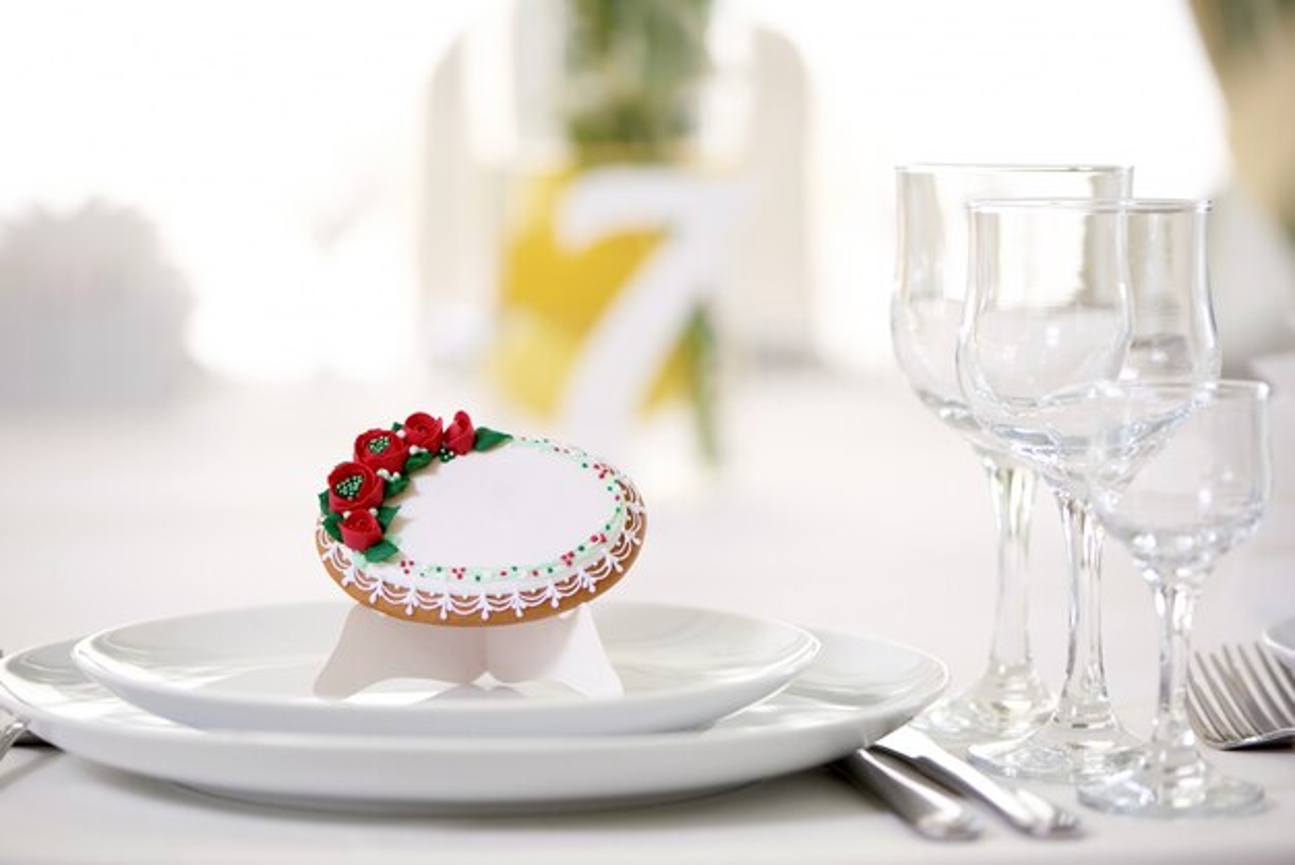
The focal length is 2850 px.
the small white plate located at [303, 640]/the silver knife located at [981, 787] farther from lens: the small white plate
the decorated gingerbread cookie located at [476, 524] distance to camera: 792 millimeters
range to the wine glass located at [1045, 398]: 803 millimeters
